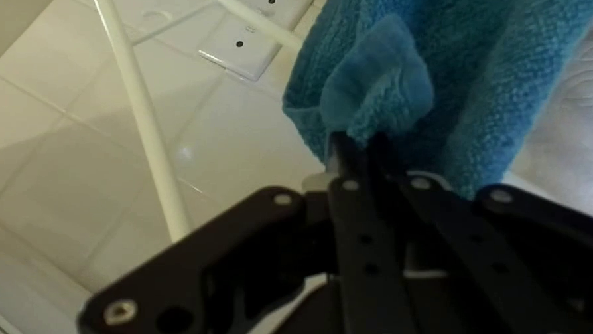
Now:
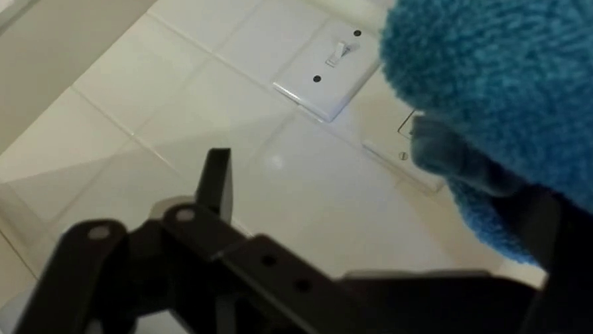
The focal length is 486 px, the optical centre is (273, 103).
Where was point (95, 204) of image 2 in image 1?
[33, 183]
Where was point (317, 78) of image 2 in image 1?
[239, 43]
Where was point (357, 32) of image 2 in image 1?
[271, 0]
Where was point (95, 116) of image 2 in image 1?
[20, 98]
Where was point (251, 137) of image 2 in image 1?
[184, 102]
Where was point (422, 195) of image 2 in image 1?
hidden
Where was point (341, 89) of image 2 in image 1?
[263, 51]
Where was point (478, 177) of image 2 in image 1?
on the gripper
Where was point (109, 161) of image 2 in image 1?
[42, 139]
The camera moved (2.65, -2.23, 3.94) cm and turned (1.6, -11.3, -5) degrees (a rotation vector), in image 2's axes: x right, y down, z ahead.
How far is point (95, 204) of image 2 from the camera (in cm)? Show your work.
Same point in image 1: (33, 183)
Lens distortion: small
Without the rotation = (33, 183) rotated by (-1.6, 11.3, 5) degrees = (136, 175)
Parallax in x = 136 - 95 = 41 px
Pixels from centre = 136 - 273 = -137 px
Depth = (focal length · move right - pixels from centre · move ahead) / parallax = (486 · 2.65 - (-137) · 3.94) / 41 = (1287.9 - (-539.78)) / 41 = 1827.68 / 41 = 44.6 cm
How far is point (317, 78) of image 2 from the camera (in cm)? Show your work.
Same point in image 1: (239, 43)
Lens distortion: small
Without the rotation = (239, 43) rotated by (-1.6, 11.3, 5) degrees = (340, 58)
Parallax in x = 340 - 317 = 23 px
Pixels from centre = 340 - 273 = 67 px
Depth = (focal length · move right - pixels from centre · move ahead) / parallax = (486 · 2.65 - 67 · 3.94) / 23 = (1287.9 - 263.98) / 23 = 1023.92 / 23 = 44.5 cm
